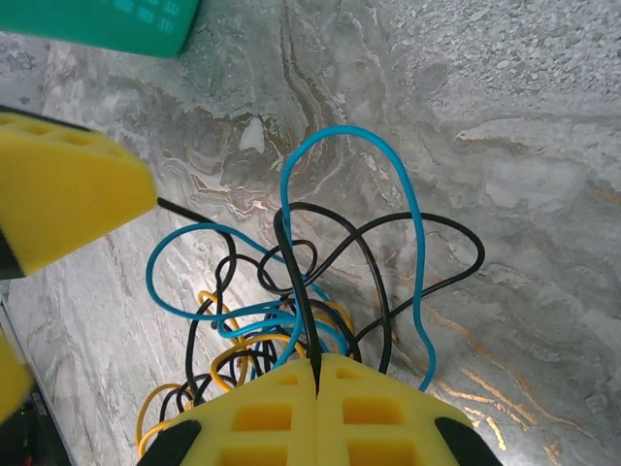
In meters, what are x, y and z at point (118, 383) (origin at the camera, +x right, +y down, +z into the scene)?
(-0.144, 0.112, 0.279)

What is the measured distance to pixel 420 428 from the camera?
0.06 metres

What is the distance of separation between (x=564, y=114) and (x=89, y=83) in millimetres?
440

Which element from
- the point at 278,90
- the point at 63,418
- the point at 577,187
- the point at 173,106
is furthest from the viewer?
the point at 63,418

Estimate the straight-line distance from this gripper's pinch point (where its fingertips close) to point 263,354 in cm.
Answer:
7.0

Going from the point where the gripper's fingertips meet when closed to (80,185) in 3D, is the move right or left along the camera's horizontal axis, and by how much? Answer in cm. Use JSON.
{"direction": "left", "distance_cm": 7.3}

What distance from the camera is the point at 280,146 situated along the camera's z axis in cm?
18.1

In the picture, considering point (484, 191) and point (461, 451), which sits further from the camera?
point (484, 191)

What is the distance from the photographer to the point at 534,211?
0.11m

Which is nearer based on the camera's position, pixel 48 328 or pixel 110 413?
pixel 110 413

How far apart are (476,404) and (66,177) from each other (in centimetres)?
14.0

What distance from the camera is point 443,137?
4.95 inches

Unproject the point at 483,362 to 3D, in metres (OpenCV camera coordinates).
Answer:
(0.051, 0.038, 0.111)

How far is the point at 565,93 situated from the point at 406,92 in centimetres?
5.1

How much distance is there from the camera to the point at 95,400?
307 millimetres

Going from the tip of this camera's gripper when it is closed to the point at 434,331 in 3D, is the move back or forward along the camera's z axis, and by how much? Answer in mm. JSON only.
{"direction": "forward", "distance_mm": 28}

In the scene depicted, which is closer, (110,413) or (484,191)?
(484,191)

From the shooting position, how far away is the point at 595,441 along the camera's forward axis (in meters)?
0.09

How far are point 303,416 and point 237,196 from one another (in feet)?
0.49

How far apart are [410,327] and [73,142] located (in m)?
0.13

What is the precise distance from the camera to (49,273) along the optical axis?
0.44 metres

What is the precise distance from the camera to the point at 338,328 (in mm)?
144

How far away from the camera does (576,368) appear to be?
96 millimetres

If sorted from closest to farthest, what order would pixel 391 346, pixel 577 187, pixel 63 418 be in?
pixel 577 187 < pixel 391 346 < pixel 63 418

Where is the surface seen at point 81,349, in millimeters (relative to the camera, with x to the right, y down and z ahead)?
(-209, 106, 340)

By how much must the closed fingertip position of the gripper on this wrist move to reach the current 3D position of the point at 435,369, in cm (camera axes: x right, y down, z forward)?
(3.8, 0.8, 2.7)

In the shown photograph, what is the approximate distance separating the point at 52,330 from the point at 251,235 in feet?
1.13
